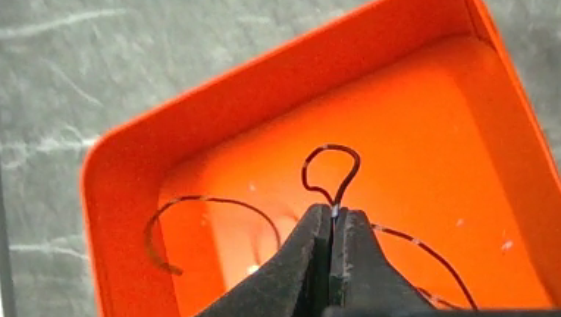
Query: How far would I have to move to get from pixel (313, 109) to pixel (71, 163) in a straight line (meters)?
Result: 0.146 meters.
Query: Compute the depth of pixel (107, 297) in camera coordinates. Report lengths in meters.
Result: 0.268 meters.
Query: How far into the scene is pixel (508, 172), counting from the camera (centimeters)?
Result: 26.0 centimeters.
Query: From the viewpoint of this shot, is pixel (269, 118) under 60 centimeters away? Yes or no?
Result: Yes.
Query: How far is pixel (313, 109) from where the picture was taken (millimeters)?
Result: 308 millimeters.
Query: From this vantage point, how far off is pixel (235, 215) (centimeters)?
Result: 31.3 centimeters.
